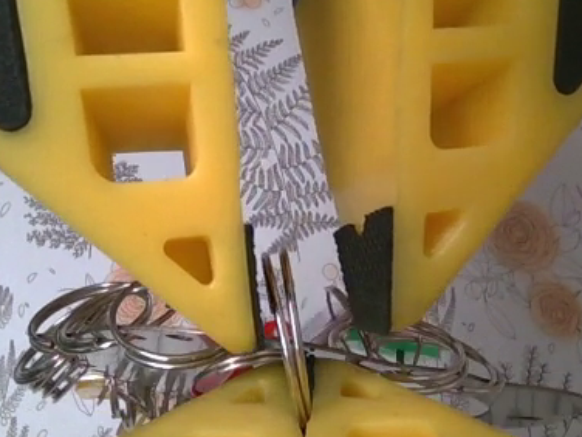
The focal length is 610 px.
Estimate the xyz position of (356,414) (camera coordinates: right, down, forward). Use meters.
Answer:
(0.008, 0.023, 0.075)

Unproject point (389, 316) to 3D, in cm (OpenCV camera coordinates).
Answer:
(1.3, 1.2, 7.9)

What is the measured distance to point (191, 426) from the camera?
74 millimetres

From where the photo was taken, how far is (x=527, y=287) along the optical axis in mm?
312

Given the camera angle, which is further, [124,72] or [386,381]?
[386,381]

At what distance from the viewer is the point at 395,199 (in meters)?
0.072

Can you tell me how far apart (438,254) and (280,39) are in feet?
1.004

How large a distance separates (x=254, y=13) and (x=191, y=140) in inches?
12.63

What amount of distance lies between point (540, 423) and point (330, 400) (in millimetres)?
241

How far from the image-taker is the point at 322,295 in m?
0.302

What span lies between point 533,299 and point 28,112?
0.295 m

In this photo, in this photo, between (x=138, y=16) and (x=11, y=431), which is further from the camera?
(x=11, y=431)

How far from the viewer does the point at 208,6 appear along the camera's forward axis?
6.0 cm

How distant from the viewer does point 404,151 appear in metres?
0.071

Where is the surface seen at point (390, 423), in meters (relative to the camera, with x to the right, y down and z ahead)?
(0.012, 0.024, 0.074)

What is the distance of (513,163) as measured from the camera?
0.240 feet

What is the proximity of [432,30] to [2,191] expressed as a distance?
292 millimetres

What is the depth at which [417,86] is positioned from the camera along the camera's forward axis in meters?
0.068

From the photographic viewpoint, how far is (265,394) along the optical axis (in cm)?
8.4

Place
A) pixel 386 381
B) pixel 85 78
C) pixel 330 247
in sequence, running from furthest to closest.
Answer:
pixel 330 247, pixel 386 381, pixel 85 78

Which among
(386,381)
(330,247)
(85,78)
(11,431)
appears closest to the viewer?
(85,78)
